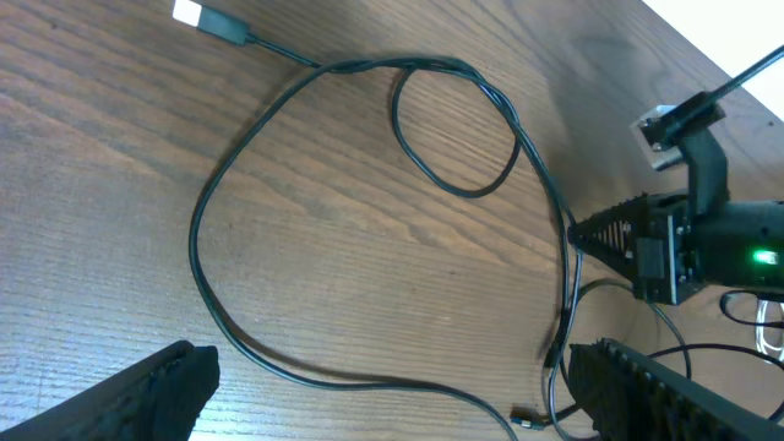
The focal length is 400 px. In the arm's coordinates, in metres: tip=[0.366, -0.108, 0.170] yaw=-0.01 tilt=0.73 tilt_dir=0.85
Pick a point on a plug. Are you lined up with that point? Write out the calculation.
Plug: at (216, 23)
Going straight down, the gripper lands at: (250, 291)
Gap right in the image ≈ -0.029 m
Gap up in the image ≈ 0.163 m
Image right, in the arm's axes = (cos(yaw), sin(yaw)) = (cos(-0.01), sin(-0.01)) = (1.000, -0.010)
Image up, in the arm's axes = (-sin(yaw), cos(yaw)) = (0.010, 1.000)
Move = gap right * image right + gap up * image up = -0.029 * (1.000, -0.010) + 0.163 * (0.010, 1.000) = (-0.027, 0.163) m
Goal = tip + move = (0.366, -0.108) + (-0.027, 0.163) = (0.339, 0.055) m
Length of the move = sqrt((-0.027)^2 + 0.163^2) = 0.165 m
Lined up (within 0.02 m)? 0.165 >= 0.02, so no
